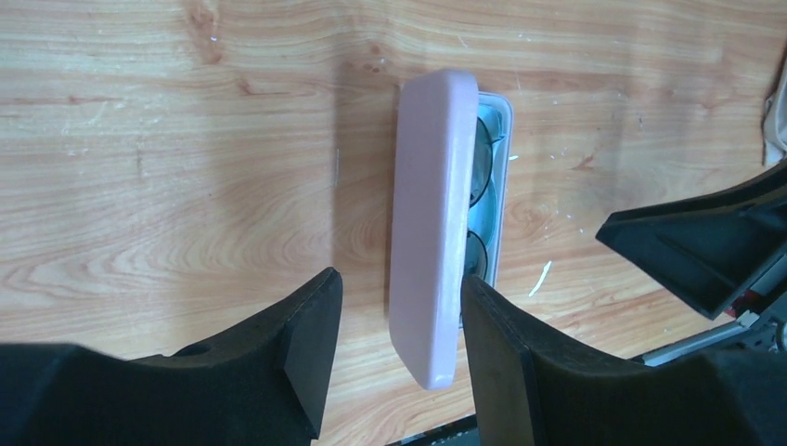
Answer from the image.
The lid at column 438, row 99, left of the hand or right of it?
Right
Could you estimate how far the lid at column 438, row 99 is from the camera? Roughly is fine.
About 18 cm
